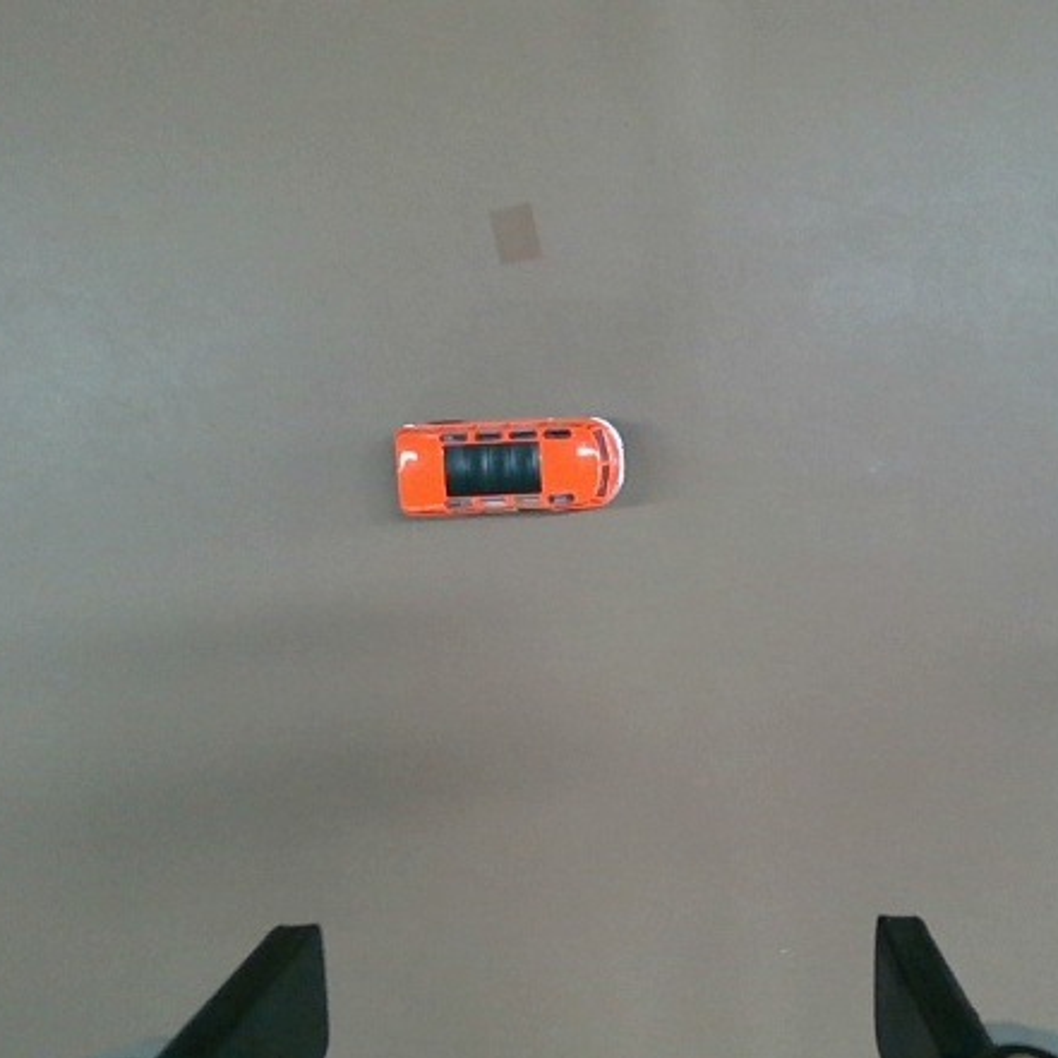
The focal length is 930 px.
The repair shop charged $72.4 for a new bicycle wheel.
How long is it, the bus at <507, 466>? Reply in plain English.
I make the bus at <507, 466> about 12.1 centimeters.
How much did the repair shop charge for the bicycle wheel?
The repair shop charged $72.4 for the bicycle wheel.
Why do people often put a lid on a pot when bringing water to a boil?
A lid traps heat and steam, so the water boils faster.
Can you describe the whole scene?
A small orange toy van with a dark panel on its roof sits on a plain grayish-brown surface. A small brownish rectangular patch is above it, and two dark gripper fingers reach in from the bottom edge.
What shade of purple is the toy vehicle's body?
It's orange, not purple.
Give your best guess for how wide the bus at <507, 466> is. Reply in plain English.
My estimate is 4.9 centimeters.
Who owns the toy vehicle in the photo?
The photo doesn't show who owns the toy vehicle, so I can't tell.
